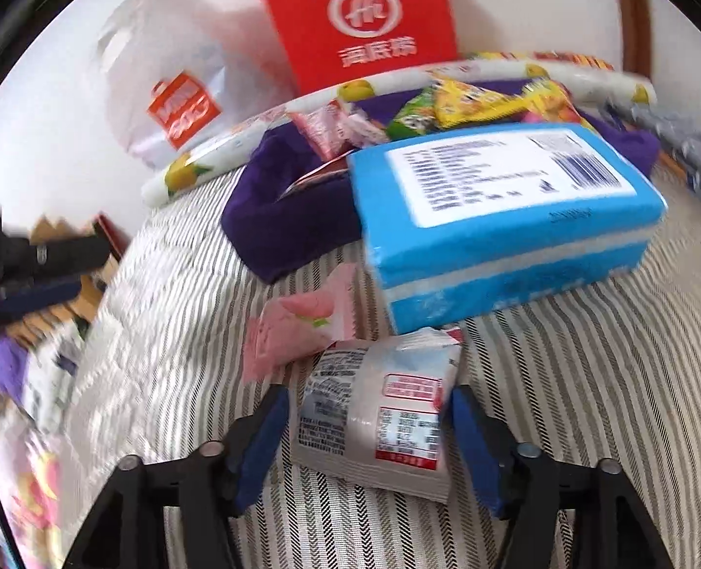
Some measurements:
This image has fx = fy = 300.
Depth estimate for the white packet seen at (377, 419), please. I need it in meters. Somewhere near 0.097 meters.
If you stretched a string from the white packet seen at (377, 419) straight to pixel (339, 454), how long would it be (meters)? About 0.021 meters, straight-line.
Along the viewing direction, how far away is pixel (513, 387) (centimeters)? That's 10.9 centimeters.
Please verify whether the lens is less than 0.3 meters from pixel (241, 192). Yes
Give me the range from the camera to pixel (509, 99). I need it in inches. 7.0 inches or so.
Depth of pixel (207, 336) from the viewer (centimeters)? Depth: 18.4 centimeters.
